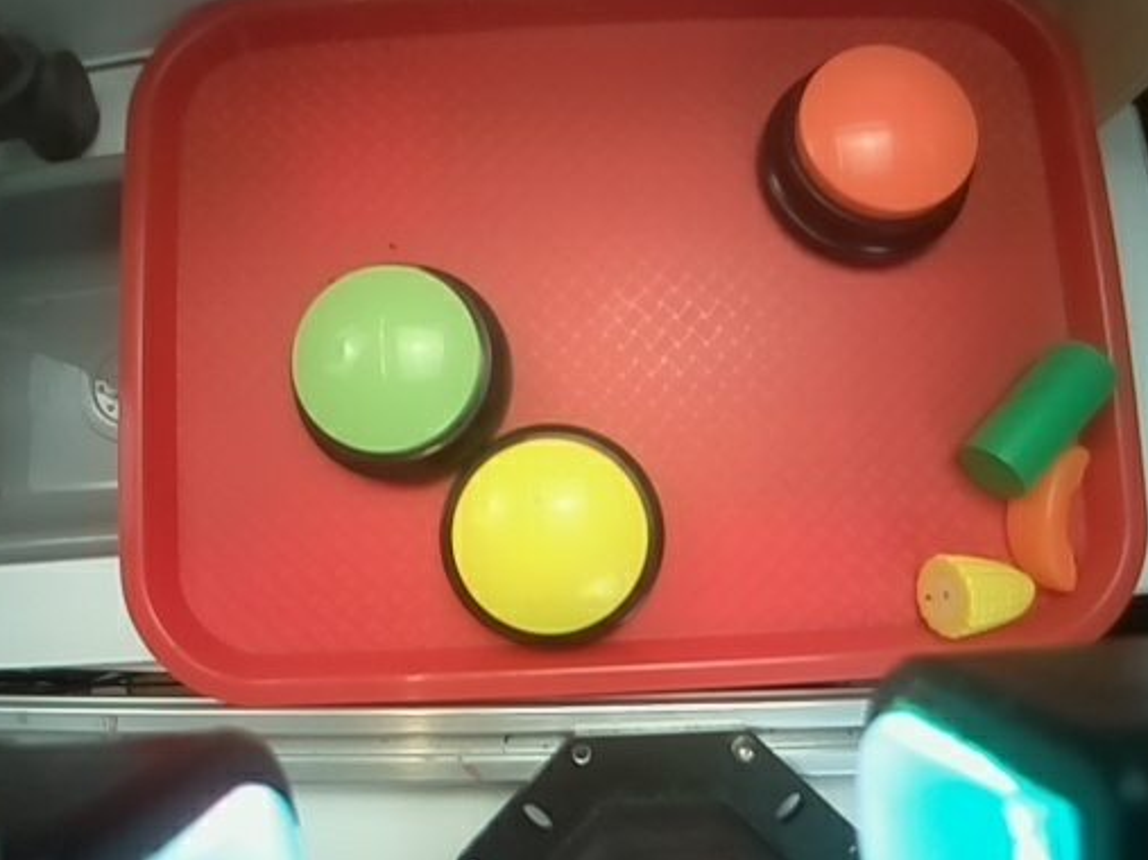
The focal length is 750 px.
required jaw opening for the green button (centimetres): 7.5
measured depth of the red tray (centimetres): 31.0
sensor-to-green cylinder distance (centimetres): 27.8
